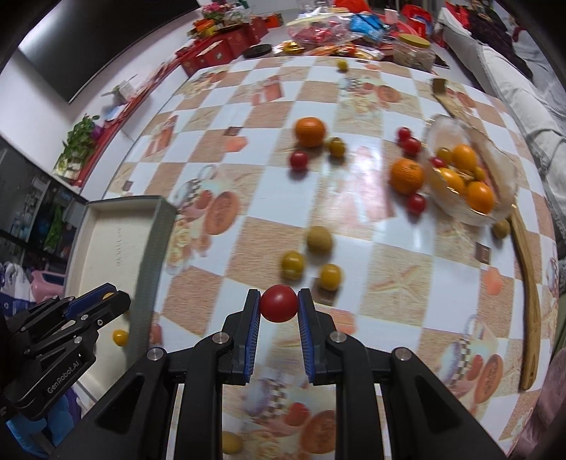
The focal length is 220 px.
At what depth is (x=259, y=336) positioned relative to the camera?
7.09 inches

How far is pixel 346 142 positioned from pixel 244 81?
0.27 meters

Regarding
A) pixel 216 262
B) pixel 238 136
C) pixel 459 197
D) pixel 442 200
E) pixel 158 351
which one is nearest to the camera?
pixel 158 351

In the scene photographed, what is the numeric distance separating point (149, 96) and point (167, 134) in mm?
1545

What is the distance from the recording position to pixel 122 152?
1215 millimetres

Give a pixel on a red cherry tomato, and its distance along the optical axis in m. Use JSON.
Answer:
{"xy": [278, 303], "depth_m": 0.113}

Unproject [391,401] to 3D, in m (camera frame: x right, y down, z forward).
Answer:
(0.037, 0.052, 0.049)

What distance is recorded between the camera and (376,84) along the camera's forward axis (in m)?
0.26

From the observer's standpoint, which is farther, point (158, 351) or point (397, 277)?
point (397, 277)

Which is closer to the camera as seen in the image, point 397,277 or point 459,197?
point 459,197

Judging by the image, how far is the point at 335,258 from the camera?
18.8cm

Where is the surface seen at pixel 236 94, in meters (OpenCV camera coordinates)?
(-0.074, -0.265, 0.322)

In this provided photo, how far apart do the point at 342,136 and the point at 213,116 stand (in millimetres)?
217

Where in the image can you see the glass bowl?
(495, 156)

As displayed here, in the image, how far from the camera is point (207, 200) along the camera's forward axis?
24.5 cm

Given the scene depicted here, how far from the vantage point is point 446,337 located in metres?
0.14

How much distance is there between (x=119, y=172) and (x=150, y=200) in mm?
189

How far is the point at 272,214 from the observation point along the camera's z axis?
218 millimetres

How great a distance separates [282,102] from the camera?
0.28 metres
